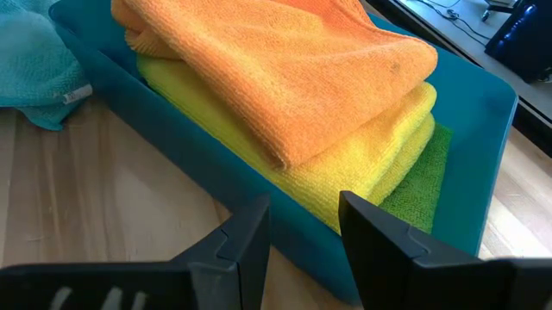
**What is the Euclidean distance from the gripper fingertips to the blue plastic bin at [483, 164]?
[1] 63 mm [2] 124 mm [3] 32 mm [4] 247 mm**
[2]

